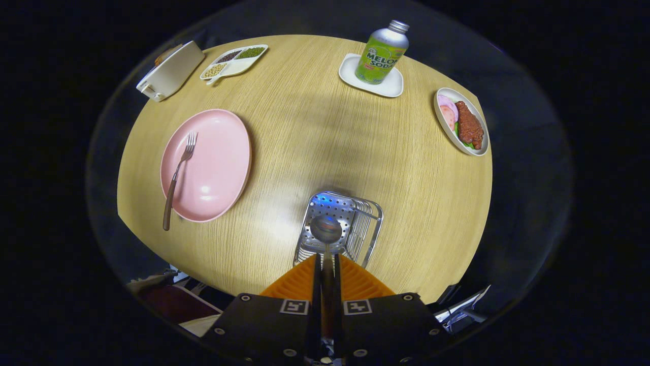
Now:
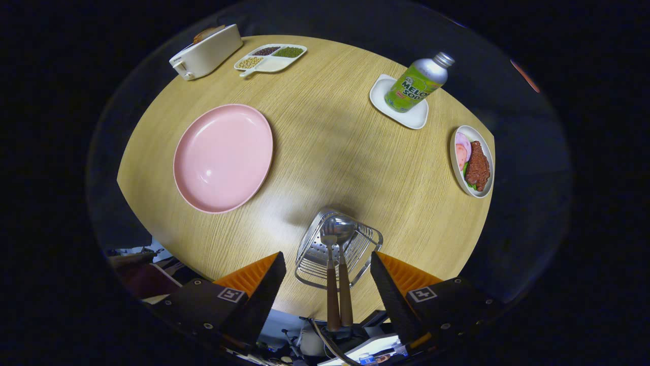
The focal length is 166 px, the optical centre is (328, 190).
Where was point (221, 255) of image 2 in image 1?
[226, 263]
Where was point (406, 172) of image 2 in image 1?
[395, 141]
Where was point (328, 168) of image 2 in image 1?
[311, 151]
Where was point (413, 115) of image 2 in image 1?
[389, 85]
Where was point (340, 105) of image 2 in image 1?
[310, 89]
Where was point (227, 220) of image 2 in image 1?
[222, 226]
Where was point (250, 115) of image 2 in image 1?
[222, 117]
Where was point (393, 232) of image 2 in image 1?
[397, 205]
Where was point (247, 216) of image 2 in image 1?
[240, 217]
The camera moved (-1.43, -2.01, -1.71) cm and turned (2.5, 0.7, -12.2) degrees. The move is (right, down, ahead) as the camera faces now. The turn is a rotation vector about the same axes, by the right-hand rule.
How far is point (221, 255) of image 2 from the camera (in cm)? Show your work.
Match in image 1: (226, 263)
Lens distortion: too large to triangulate
Depth ≈ 23.3 cm
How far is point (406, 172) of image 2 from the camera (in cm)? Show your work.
Match in image 1: (395, 141)
Lens distortion: too large to triangulate
Depth ≈ 27.6 cm
